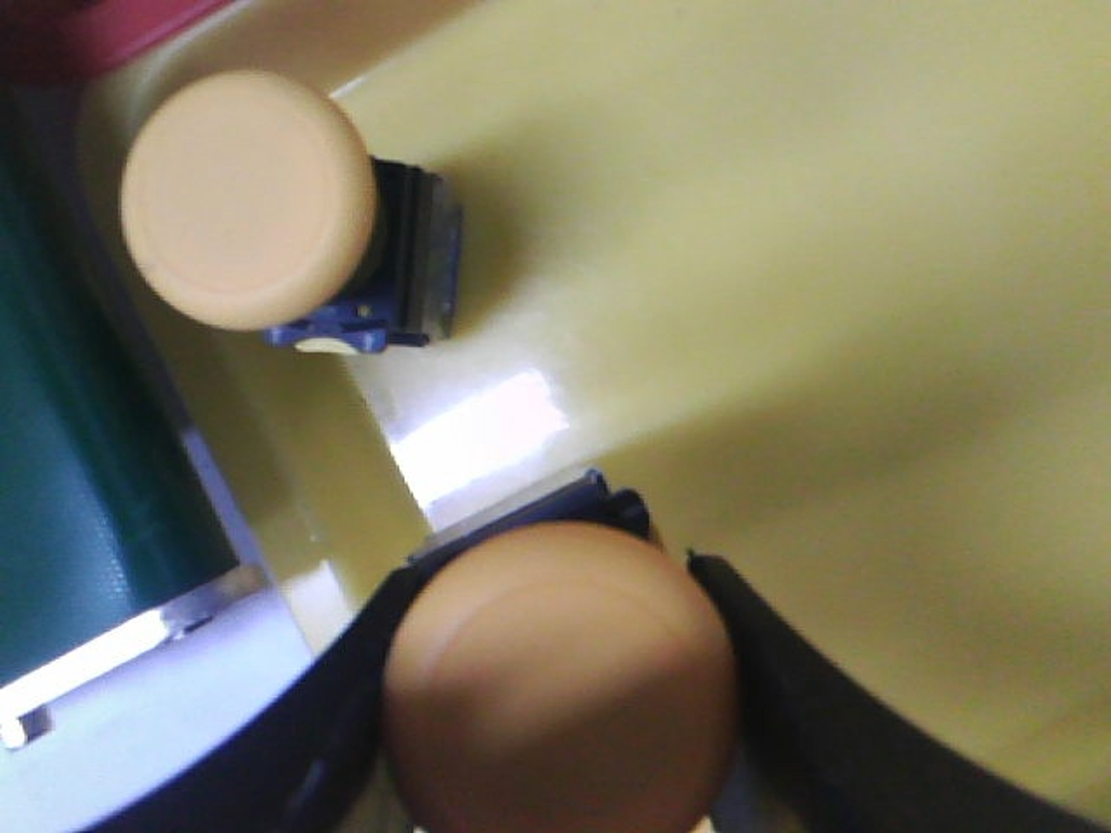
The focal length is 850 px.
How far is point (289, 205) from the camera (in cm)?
12.8
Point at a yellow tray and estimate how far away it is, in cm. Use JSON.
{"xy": [788, 243], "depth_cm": 19.6}
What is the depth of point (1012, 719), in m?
0.19
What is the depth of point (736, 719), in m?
0.09
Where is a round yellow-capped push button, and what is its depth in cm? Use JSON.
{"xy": [249, 195], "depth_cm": 12.8}
